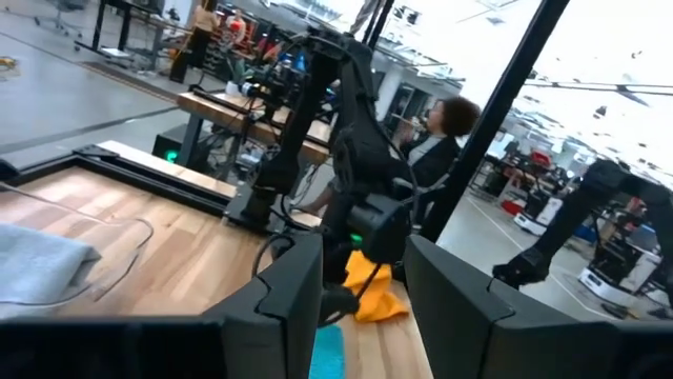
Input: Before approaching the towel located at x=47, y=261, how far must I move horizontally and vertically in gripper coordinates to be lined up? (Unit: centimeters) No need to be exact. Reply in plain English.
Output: To line the gripper up with the towel located at x=47, y=261 in its own frame, it should move 33 centimeters left and 14 centimeters down.
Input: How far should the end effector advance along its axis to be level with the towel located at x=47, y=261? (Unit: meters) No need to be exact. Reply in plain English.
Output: The approach depth from the fingertips to the towel located at x=47, y=261 is about 0.23 meters.
